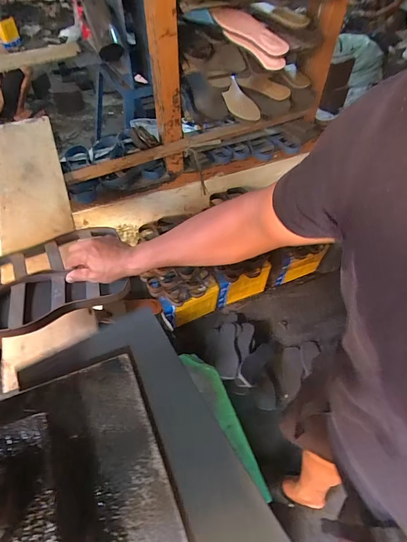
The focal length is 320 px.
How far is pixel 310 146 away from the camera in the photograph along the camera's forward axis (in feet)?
4.325

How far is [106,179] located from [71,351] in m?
0.621

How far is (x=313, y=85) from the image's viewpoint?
1093 millimetres

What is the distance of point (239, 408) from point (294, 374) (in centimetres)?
26.2

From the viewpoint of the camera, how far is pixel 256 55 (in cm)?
86.6

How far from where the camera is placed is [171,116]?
0.983 meters

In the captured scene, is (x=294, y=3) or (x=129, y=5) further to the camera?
(x=129, y=5)

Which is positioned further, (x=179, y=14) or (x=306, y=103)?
(x=306, y=103)

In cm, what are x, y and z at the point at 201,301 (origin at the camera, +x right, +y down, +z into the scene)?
(-0.9, 12.8, 135.1)

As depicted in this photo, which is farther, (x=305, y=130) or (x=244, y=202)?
(x=305, y=130)

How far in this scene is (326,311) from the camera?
152.7 cm

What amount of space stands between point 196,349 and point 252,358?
226 millimetres

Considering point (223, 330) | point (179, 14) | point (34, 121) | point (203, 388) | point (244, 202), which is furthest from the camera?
point (223, 330)

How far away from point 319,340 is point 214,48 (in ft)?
4.026

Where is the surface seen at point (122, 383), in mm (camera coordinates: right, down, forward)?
(-121, 167, 482)

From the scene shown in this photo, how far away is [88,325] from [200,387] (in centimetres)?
25.0

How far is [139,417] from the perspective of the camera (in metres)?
0.455

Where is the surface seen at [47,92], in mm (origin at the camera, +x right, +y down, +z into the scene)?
(-1121, -1287, 2241)

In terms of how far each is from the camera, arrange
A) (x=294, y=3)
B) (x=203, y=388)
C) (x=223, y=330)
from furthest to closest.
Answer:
(x=223, y=330)
(x=294, y=3)
(x=203, y=388)

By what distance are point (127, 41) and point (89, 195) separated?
800 mm

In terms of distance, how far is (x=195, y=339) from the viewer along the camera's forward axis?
4.491 ft

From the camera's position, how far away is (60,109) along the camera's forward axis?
2299 mm

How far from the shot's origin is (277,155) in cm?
127.0
